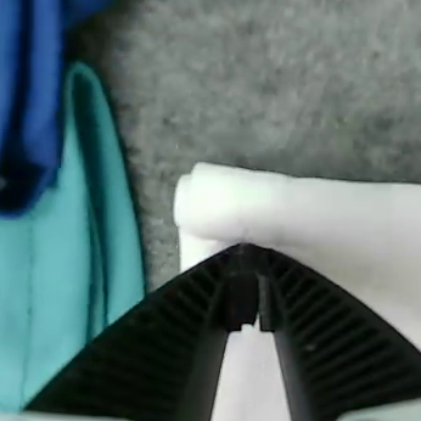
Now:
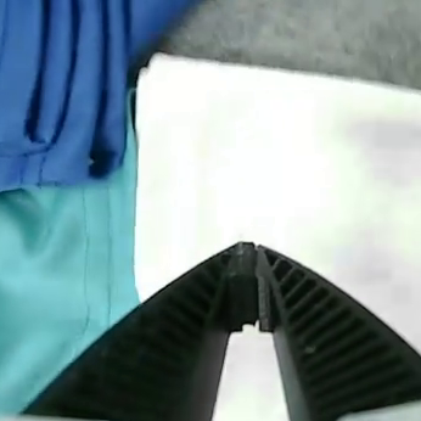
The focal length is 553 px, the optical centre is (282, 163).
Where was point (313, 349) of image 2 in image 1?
on the gripper
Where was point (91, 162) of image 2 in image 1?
[2, 185]
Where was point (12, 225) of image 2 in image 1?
out of view
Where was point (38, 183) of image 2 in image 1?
out of view
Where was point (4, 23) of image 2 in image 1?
out of view
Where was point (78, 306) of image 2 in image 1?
out of view
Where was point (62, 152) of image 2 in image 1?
out of view
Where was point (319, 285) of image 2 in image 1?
on the gripper
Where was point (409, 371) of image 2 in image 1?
on the gripper
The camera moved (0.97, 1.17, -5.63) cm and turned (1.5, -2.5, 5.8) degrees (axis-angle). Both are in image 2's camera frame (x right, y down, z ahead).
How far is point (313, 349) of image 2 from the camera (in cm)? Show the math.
Same point in image 1: it moves with the camera, so can't triangulate
Estimated depth: about 9.3 cm
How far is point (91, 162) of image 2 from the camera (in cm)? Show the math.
Same point in image 1: (2, 185)
Lens distortion: small
Without the rotation = (2, 185) rotated by (-1.5, 2.5, -5.8) degrees = (35, 225)
Parallax in y = 225 - 162 = 63 px
Pixels from centre = 225 - 163 = 62 px
Depth = (focal length * move down - pixels from centre * move ahead) / parallax = (553 * 1.17 - 62 * (-5.63)) / 63 = (647.01 - (-349.06)) / 63 = 996.07 / 63 = 15.8 cm
